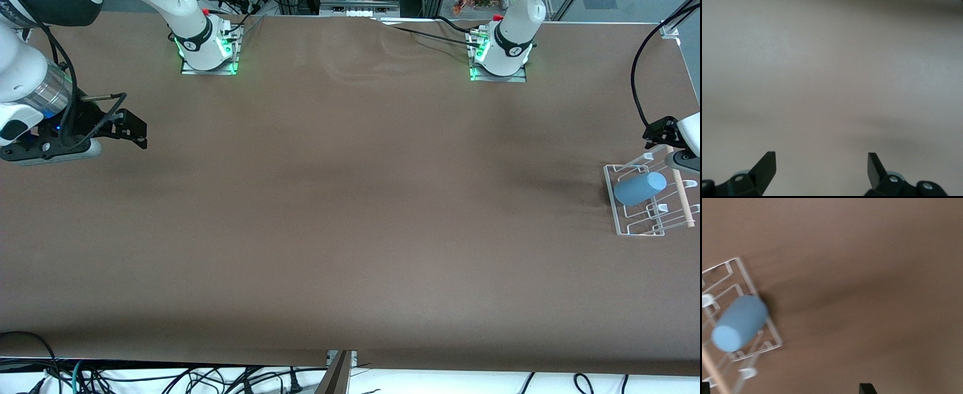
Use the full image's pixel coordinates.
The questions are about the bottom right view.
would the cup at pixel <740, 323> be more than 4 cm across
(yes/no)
Yes.
